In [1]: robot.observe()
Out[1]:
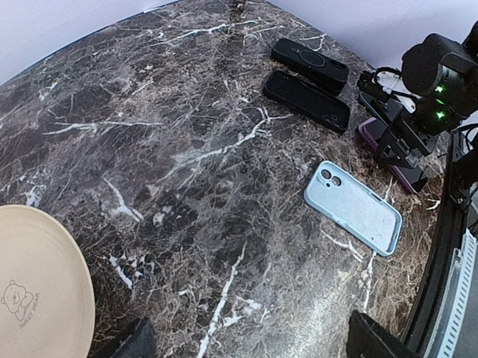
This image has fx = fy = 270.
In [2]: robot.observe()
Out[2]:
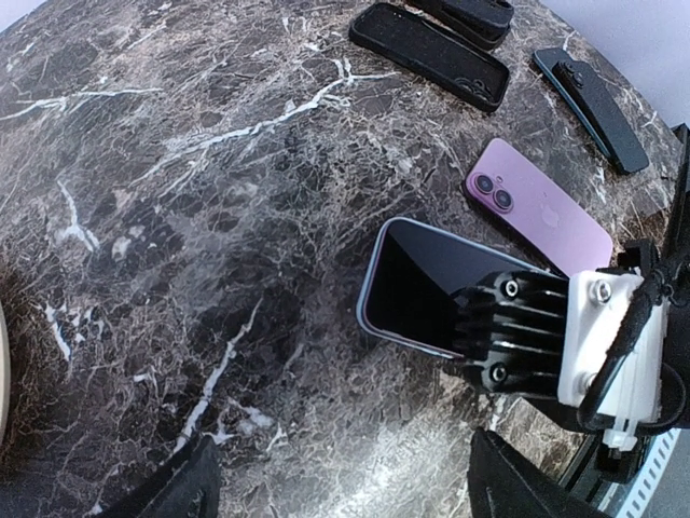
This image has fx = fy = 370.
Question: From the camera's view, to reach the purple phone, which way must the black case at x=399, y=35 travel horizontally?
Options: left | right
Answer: right

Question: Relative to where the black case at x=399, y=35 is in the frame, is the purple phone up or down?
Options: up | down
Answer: down

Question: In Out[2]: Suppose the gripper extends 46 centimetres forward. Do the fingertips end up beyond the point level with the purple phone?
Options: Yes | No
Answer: Yes

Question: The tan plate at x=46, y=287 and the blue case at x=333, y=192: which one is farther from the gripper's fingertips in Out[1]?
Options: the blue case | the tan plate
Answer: the blue case

